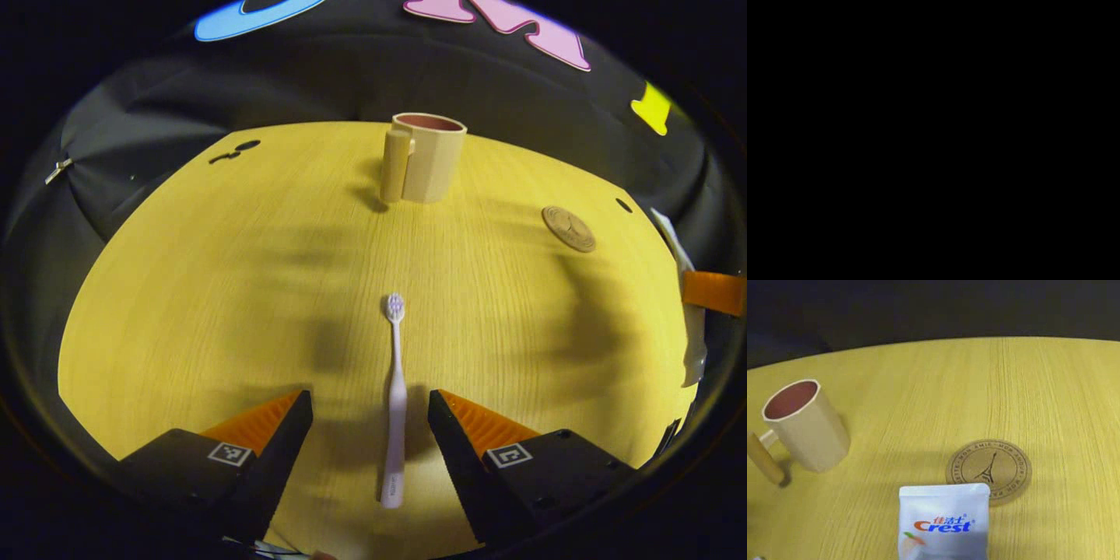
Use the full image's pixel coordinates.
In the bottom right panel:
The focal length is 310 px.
The camera is separated from the spot at pixel column 853, row 520 by 0.29 m.
Of the spot at pixel column 850, row 538 and the coaster at column 988, row 470, the one farther from the camera is the coaster at column 988, row 470.
The additional distance from the camera to the spot at pixel column 895, row 310, beyond the spot at pixel column 882, row 423, is 0.08 m.
The range from the camera to the spot at pixel column 758, row 471 is 0.38 m.
The picture puts the spot at pixel column 972, row 353 at a depth of 0.53 m.
Taking depth into account, the coaster at column 988, row 470 and the spot at pixel column 758, row 471 are 0.31 m apart.
